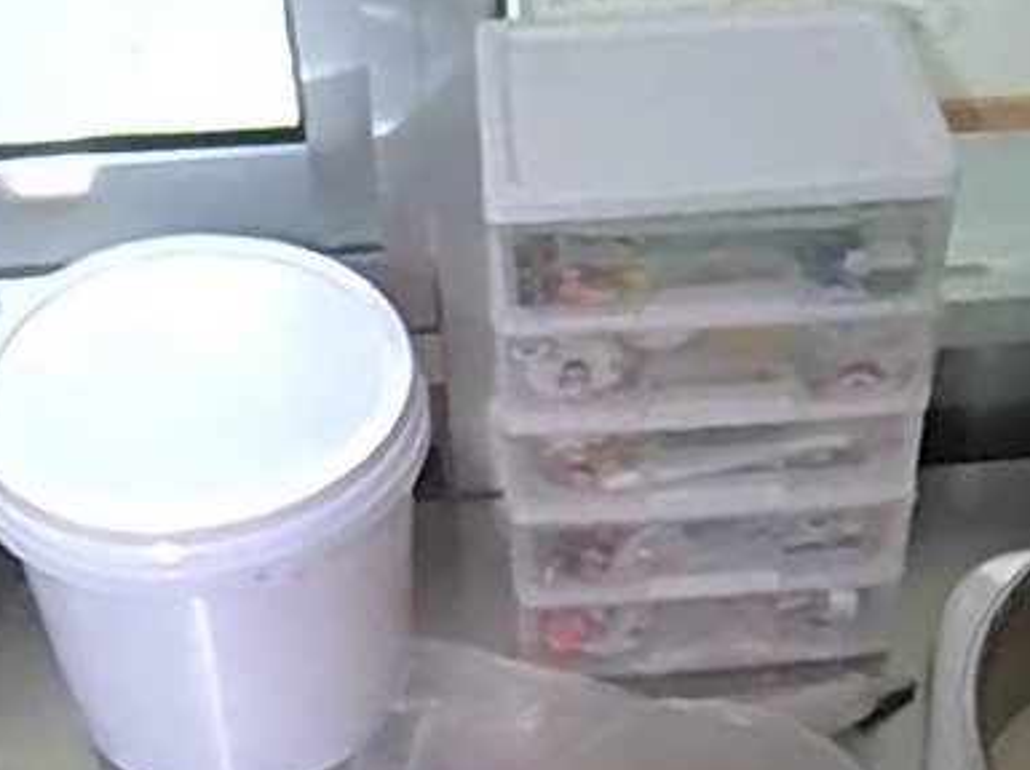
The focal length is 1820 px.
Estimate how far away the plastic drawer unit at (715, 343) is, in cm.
88.5
